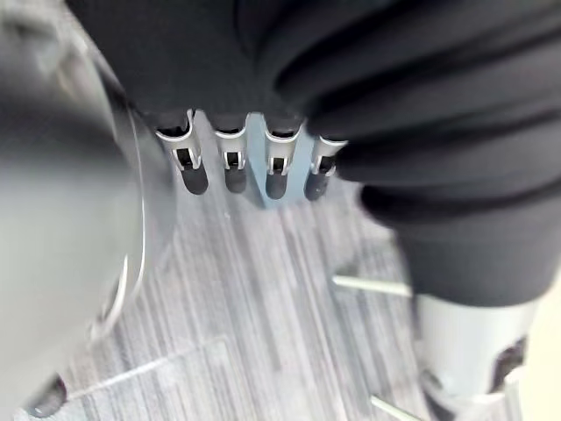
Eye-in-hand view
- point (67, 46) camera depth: 114 millimetres
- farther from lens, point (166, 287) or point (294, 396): point (294, 396)
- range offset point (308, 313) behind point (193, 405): 124 millimetres
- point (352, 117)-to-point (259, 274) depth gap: 585 millimetres
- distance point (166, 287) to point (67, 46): 537 millimetres
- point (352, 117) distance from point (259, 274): 614 millimetres
